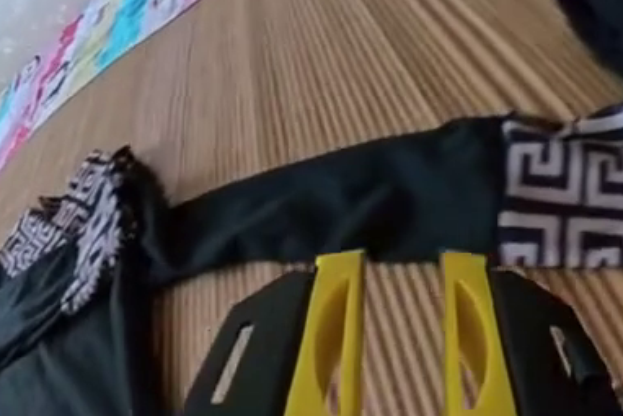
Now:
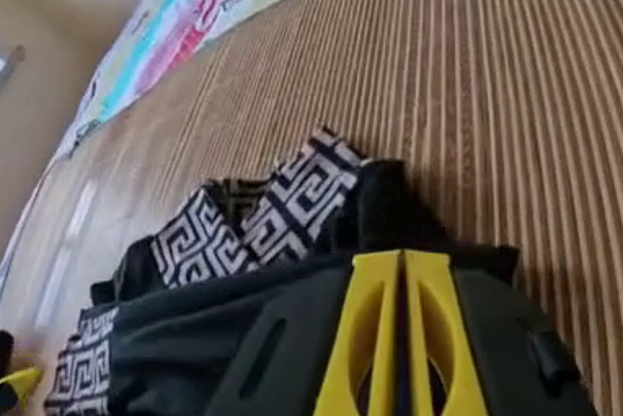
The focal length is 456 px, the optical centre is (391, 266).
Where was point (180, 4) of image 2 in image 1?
[11, 113]
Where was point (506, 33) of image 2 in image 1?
[202, 63]
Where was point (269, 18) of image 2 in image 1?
[75, 103]
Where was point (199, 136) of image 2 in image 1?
[31, 192]
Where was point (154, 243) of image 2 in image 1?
[3, 255]
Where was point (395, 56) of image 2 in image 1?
[145, 98]
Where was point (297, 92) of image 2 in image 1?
[91, 140]
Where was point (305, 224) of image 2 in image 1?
[90, 198]
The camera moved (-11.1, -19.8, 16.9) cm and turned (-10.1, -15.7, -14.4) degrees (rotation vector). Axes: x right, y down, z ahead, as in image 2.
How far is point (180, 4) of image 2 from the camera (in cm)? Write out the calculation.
Match in image 1: (11, 113)
Lens distortion: too large to triangulate
Depth by eye ≈ 96.5 cm
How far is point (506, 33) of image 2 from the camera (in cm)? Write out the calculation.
Match in image 1: (202, 63)
Lens distortion: too large to triangulate
Depth by eye ≈ 33.4 cm
